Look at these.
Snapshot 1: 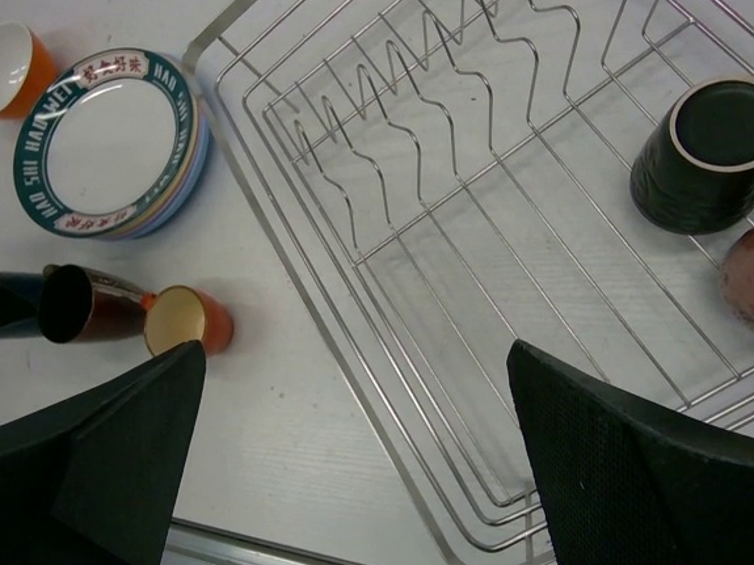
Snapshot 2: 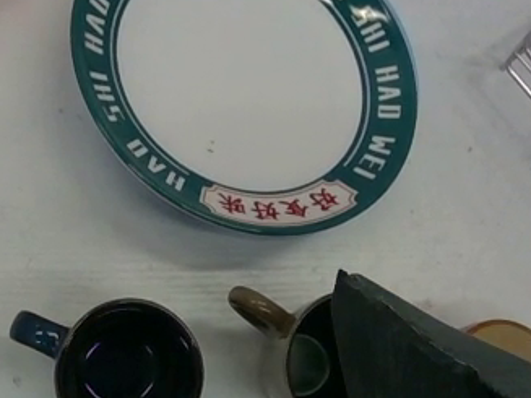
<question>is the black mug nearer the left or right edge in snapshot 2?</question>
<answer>left</answer>
